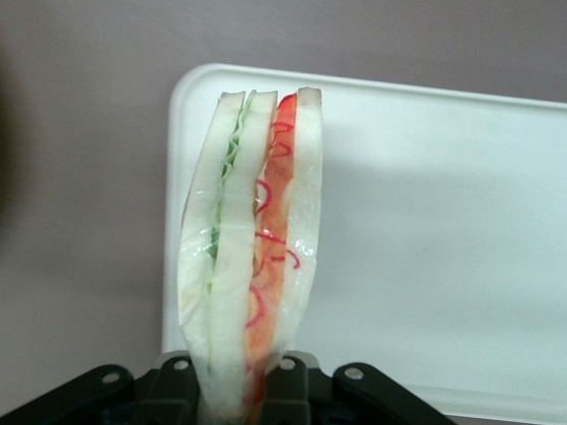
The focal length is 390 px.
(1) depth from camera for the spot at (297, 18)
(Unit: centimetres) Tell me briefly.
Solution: 26.5 cm, roughly.
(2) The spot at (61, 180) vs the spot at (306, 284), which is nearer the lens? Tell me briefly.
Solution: Looks like the spot at (306, 284).
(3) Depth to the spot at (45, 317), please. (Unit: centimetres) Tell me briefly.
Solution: I'd say 33.0 cm.
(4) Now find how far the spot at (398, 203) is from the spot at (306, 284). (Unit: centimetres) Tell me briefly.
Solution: I get 19.6 cm.
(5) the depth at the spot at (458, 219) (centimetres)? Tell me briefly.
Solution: It's 30.5 cm away.
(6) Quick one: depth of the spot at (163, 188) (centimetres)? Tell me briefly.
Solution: Maybe 29.8 cm.
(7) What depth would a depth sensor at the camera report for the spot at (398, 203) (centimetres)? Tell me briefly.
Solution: It's 30.1 cm away.
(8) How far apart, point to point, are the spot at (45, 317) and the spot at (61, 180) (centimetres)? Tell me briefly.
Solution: About 12.5 cm.
